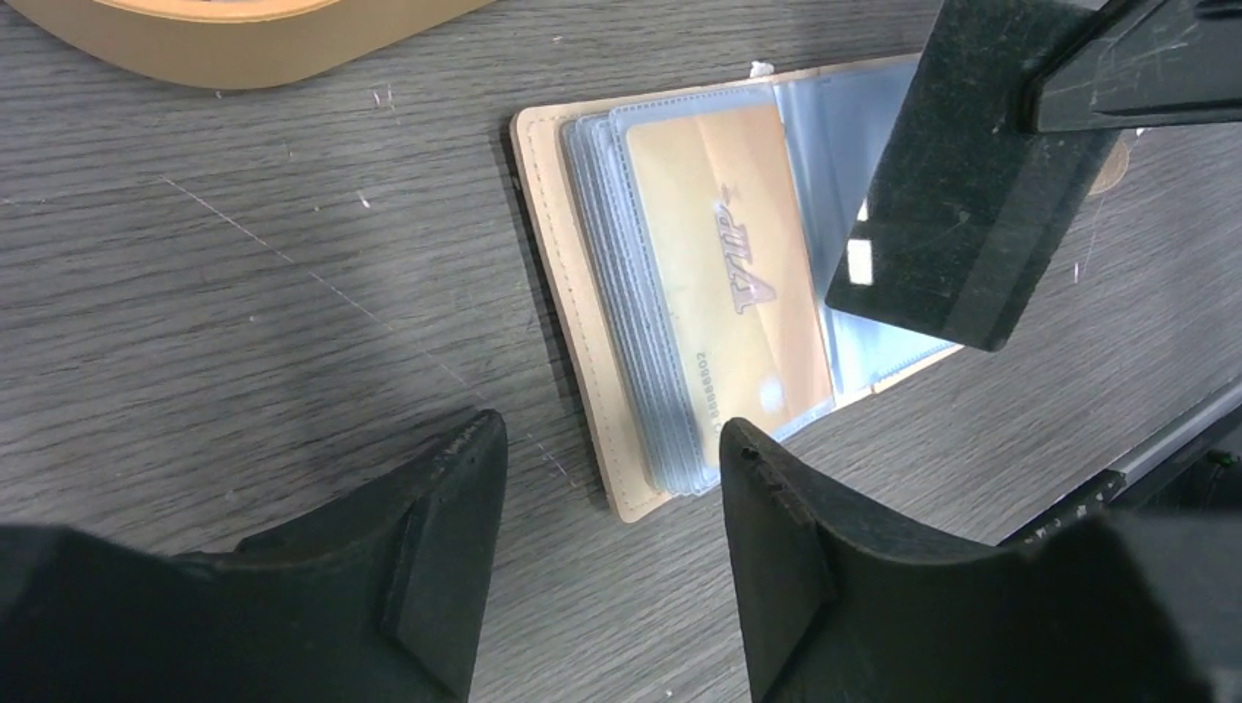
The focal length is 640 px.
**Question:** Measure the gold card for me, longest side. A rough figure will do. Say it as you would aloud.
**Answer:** eighty-five millimetres

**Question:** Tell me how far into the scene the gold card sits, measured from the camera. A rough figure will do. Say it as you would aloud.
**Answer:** one hundred fifty-seven millimetres

